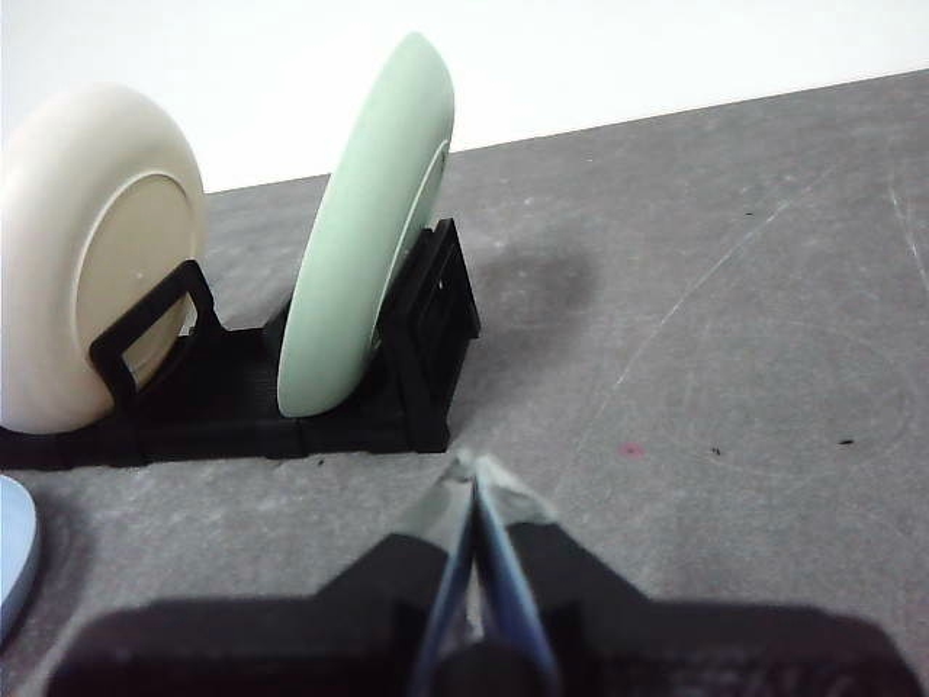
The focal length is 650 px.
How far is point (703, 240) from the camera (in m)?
0.46
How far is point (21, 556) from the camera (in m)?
0.31
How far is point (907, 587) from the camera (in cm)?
22.3
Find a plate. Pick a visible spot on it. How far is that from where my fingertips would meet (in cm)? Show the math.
Where the fingertips would meet: pixel (475, 472), depth ≈ 13.4 cm
Plate: pixel (382, 189), depth ≈ 24.8 cm
Ahead = object depth - fingertip depth = 24.8 - 13.4 = 11.4 cm
Right of the fingertips ≈ -3.5 cm
Down from the fingertips ≈ -8.5 cm
Total distance = sqrt(ahead^2 + right^2 + down^2) = sqrt(11.4^2 + (-3.5)^2 + (-8.5)^2) = 14.6 cm
